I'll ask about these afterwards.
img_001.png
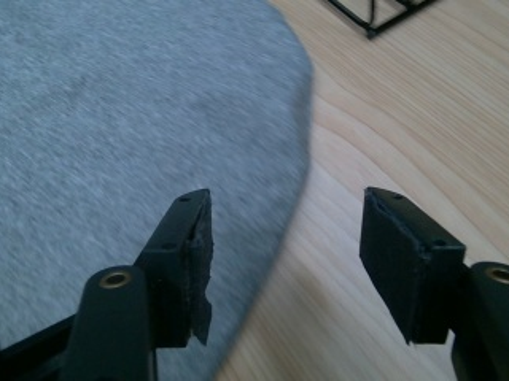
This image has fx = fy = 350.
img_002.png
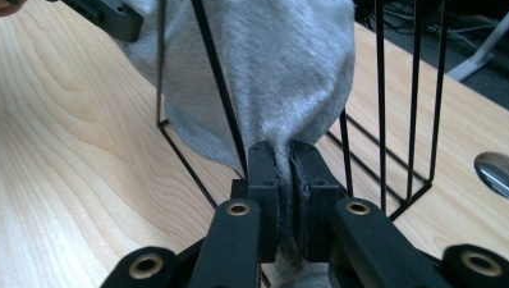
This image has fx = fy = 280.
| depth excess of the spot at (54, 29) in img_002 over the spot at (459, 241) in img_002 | 140 millimetres |
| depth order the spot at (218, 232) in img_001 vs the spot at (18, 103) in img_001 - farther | the spot at (18, 103) in img_001 |
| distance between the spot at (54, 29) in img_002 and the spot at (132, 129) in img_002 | 211 millimetres |
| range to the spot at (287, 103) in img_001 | 166 millimetres |
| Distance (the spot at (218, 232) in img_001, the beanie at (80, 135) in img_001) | 78 millimetres |
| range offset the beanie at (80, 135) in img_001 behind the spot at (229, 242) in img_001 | 21 millimetres |
